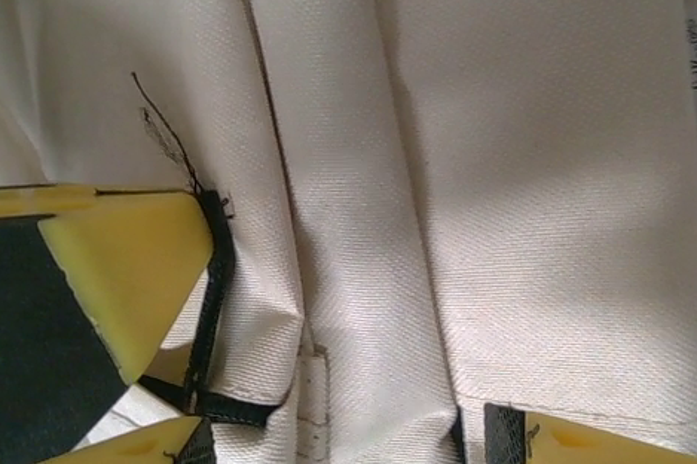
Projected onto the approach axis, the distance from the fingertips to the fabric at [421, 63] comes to 4.9 cm.
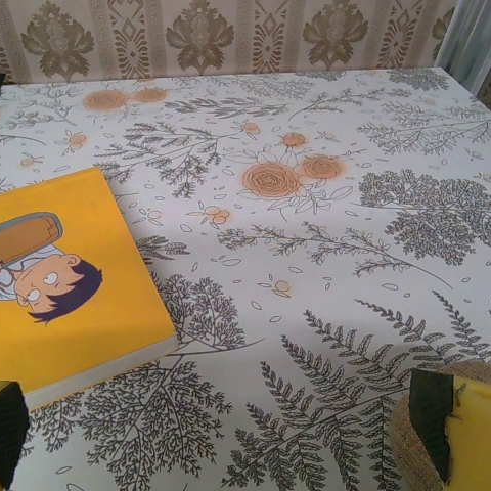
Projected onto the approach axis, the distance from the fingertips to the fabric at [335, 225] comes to 16.1 cm.
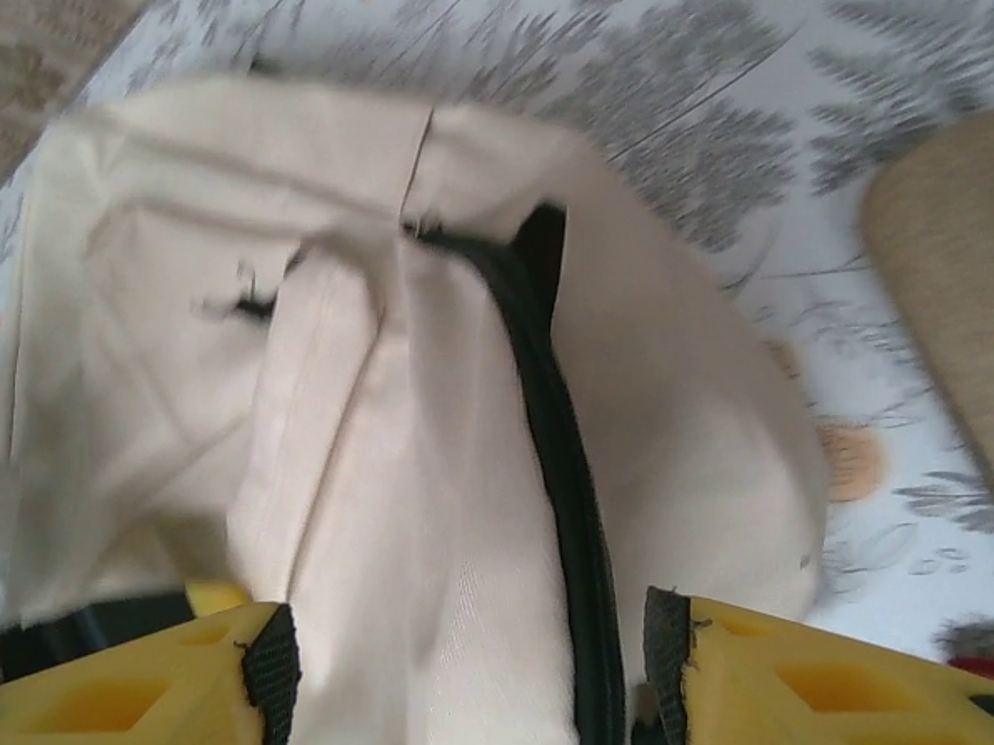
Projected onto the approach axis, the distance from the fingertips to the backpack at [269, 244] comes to 23.4 cm.
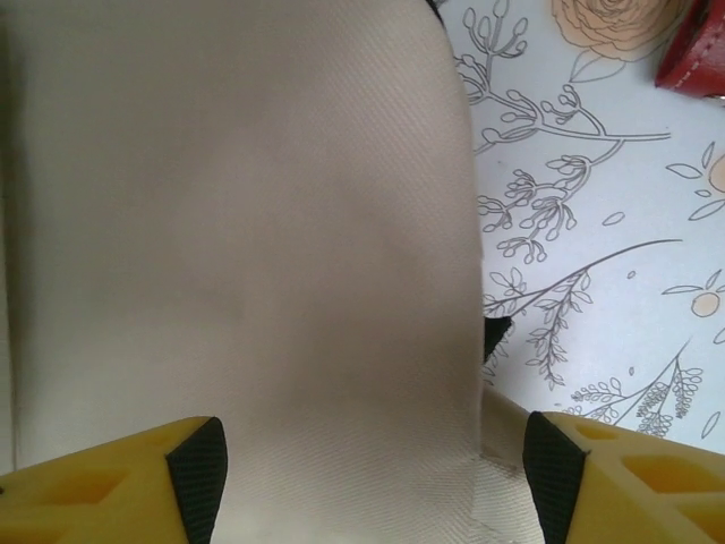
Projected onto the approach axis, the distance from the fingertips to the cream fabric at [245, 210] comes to 7.4 cm.
